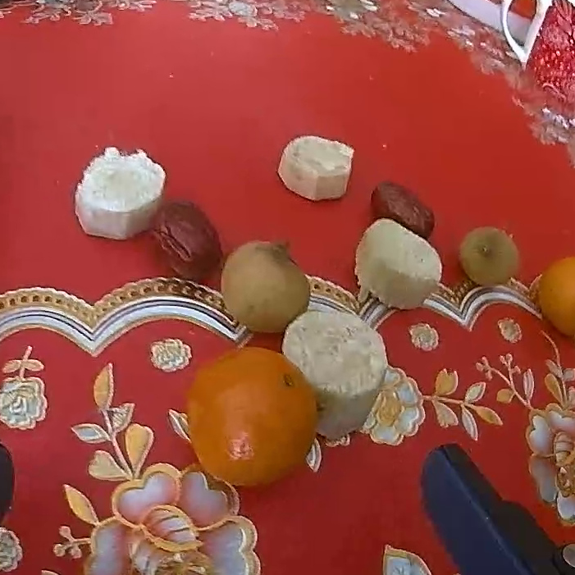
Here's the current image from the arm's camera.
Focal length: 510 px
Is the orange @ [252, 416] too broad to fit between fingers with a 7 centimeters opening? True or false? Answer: False.
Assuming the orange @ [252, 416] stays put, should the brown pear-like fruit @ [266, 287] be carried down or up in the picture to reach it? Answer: Down.
